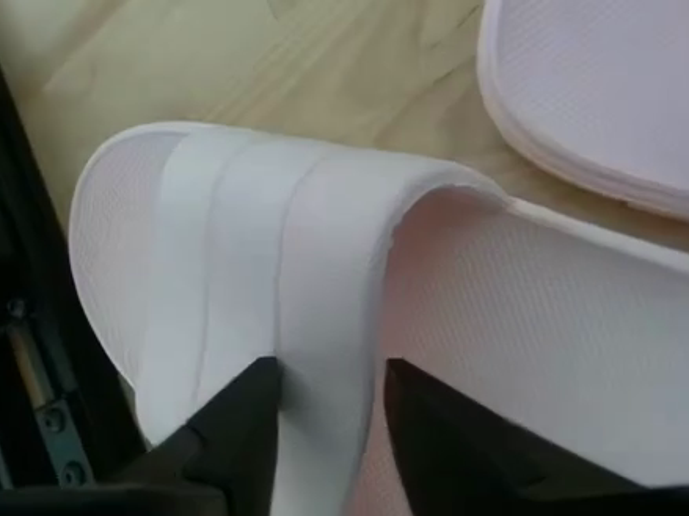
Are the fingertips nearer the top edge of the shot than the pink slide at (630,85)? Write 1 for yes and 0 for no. 0.
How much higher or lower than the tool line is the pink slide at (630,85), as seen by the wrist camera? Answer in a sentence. In the gripper frame, the vertical correction needed to align with the pink slide at (630,85) is 6.0cm up.
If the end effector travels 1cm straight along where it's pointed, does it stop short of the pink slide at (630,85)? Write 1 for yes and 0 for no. 1
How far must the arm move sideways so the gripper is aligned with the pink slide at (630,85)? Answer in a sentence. Compared with the fingertips, the pink slide at (630,85) sits off to the side by 7.2cm right.
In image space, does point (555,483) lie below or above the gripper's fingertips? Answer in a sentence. In the photo, point (555,483) is below the gripper's fingertips.
